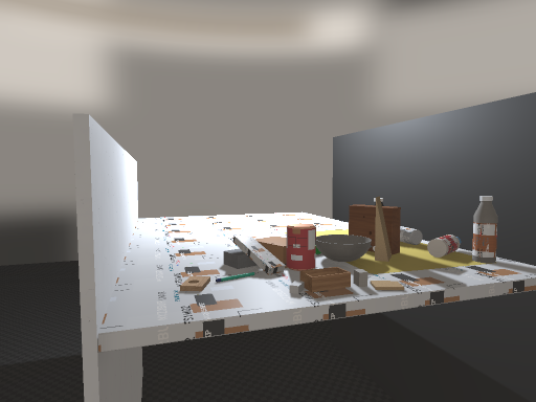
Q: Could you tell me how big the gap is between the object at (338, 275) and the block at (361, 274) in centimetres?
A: 1.7 cm
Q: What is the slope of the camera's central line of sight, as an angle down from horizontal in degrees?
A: 4 degrees
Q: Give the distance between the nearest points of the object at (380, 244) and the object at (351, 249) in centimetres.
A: 1.0 cm
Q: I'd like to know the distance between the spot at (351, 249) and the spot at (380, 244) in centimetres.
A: 10.6 cm
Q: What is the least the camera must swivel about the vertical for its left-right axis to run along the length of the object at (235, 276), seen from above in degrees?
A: 35 degrees
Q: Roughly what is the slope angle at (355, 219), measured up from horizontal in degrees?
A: 90 degrees
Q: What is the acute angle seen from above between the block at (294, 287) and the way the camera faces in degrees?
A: 25 degrees
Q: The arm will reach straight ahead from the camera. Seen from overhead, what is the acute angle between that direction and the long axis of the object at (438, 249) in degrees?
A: 46 degrees
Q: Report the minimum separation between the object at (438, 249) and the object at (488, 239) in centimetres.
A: 5.2 cm
